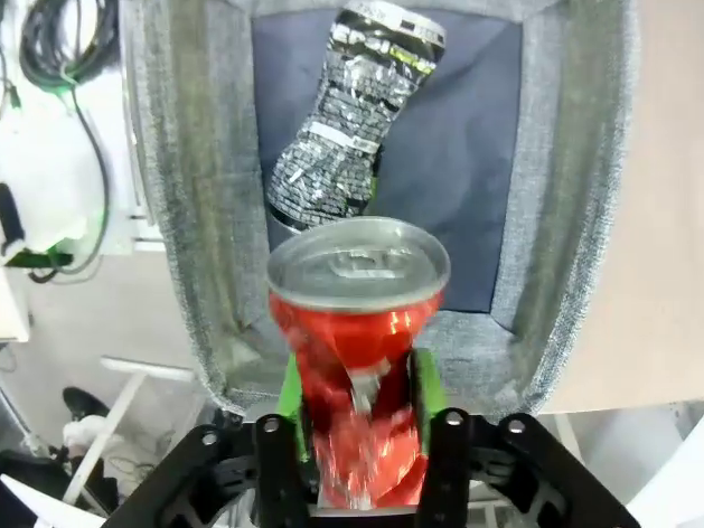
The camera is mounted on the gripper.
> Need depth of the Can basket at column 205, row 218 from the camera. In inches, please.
9.0 in
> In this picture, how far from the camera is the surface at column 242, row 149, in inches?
9.5 in
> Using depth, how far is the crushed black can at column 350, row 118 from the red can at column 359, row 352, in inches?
4.9 in
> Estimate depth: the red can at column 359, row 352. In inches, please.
4.8 in
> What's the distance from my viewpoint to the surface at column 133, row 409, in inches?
47.4 in
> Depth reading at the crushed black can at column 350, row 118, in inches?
7.7 in
